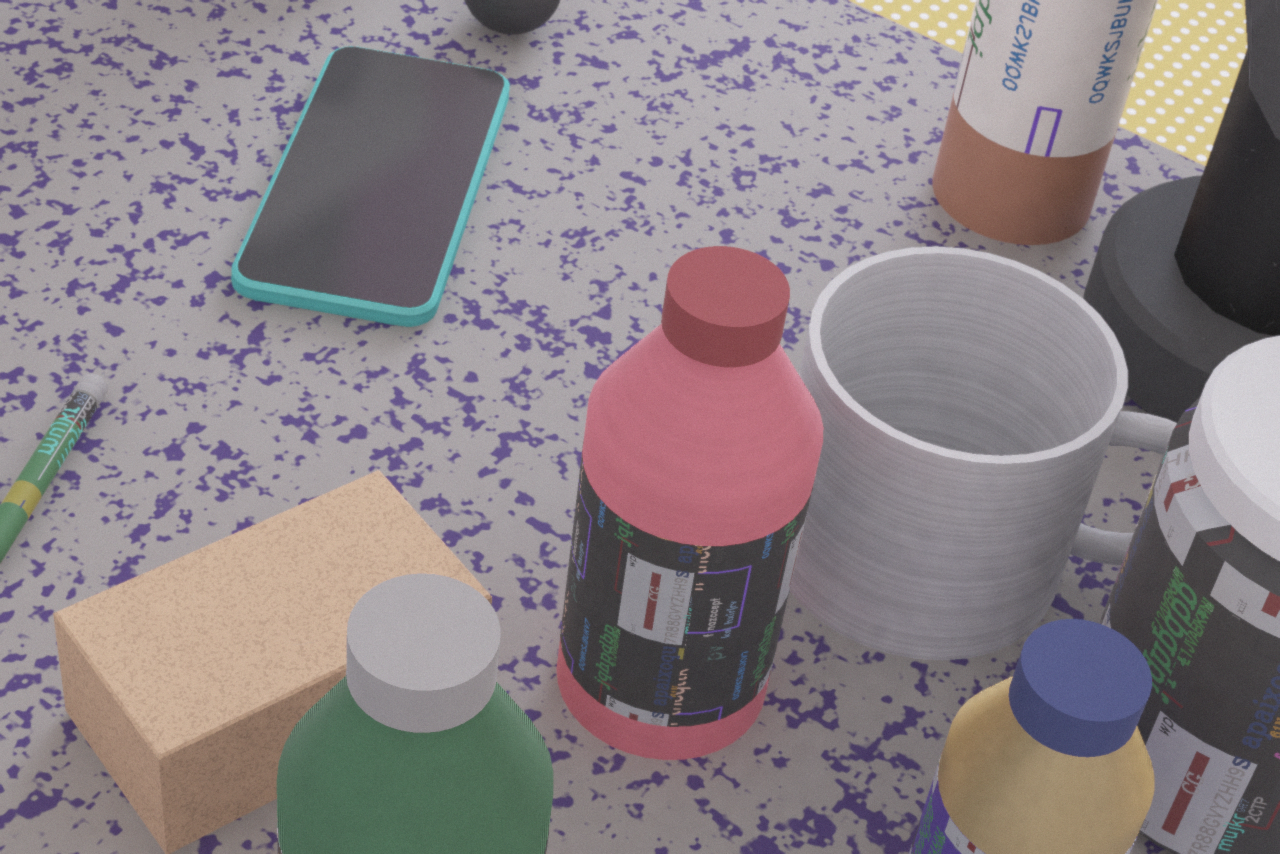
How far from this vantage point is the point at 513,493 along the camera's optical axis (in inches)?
26.40

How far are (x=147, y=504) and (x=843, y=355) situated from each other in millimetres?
215

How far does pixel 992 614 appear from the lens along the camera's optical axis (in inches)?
24.79

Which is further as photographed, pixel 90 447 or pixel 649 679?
pixel 90 447

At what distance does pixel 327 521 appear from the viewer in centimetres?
59.7

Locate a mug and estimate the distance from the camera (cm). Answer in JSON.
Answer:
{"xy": [966, 385], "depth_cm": 67.9}

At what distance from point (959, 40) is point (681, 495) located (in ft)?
5.93

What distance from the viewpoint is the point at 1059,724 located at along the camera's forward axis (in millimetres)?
485

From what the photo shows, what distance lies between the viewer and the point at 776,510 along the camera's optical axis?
542mm

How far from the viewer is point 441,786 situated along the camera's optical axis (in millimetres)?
431

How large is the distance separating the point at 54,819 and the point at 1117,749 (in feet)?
0.90

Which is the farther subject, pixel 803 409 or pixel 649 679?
pixel 649 679

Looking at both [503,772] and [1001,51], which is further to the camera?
[1001,51]

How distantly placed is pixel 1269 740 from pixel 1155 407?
0.19 metres

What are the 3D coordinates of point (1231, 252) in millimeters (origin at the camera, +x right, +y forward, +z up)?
(191, 699, 56)

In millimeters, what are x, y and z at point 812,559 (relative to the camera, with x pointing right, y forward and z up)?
(51, 636, -39)

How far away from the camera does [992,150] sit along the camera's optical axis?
30.11 inches

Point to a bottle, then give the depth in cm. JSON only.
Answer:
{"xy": [1047, 753], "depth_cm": 49.3}

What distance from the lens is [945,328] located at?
2.185ft
